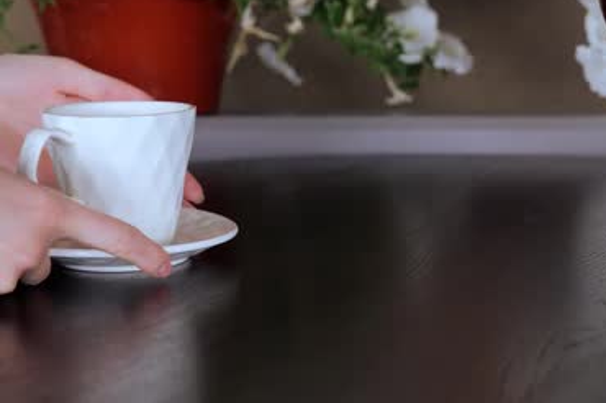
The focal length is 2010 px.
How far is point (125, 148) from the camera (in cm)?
107.9
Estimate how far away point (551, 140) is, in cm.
155.9
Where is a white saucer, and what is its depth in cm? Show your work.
Pixel: (179, 249)
Edges: (54, 261), (236, 226)
Span in pixels = sqrt((236 - 54)^2 + (261 - 226)^2) = 185 px
Physical span: about 10.2 cm
Distance = focal length * physical span / span in pixels = 2010 * 10.2 / 185 = 110.8 cm
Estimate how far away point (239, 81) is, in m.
2.093
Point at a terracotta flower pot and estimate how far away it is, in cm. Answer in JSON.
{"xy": [136, 27], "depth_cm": 161.6}
